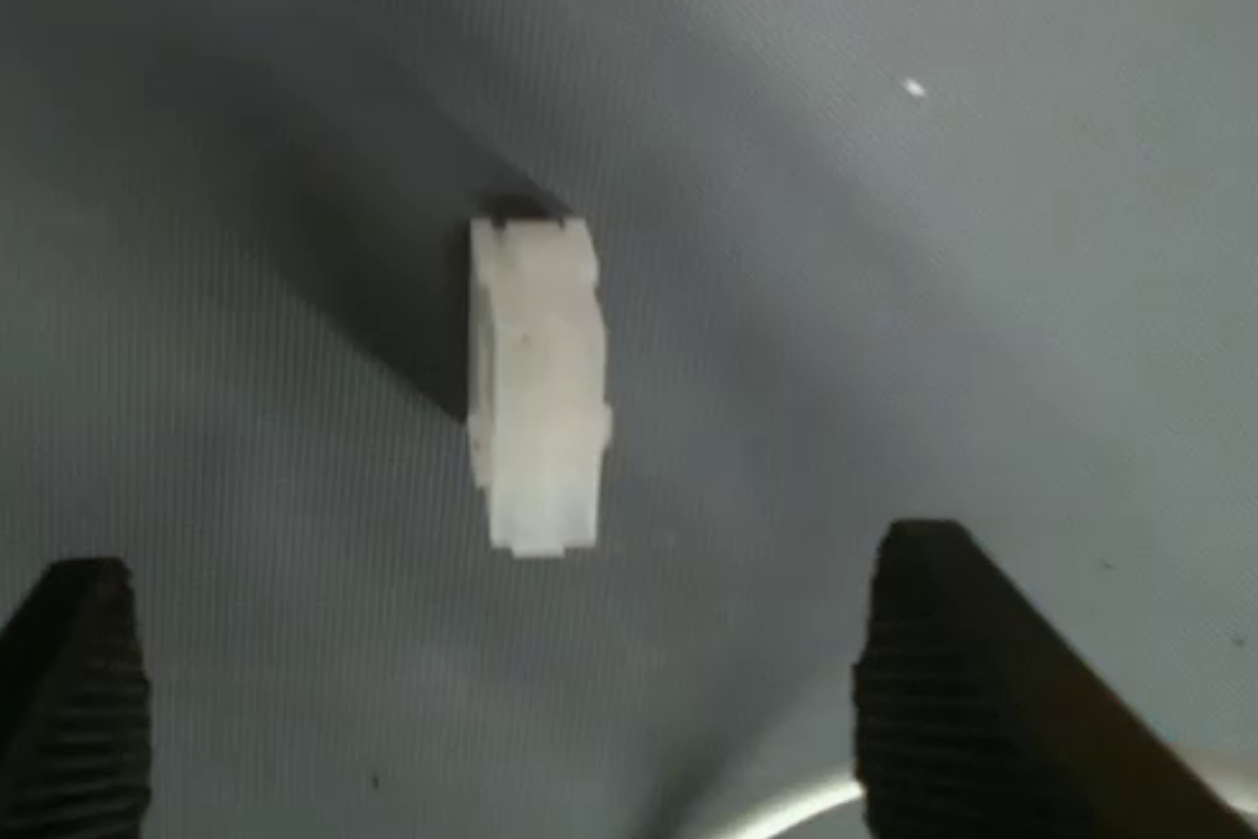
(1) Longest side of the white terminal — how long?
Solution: Estimated 1.3 inches.
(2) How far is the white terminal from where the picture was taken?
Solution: The white terminal sits about 5.4 inches away.
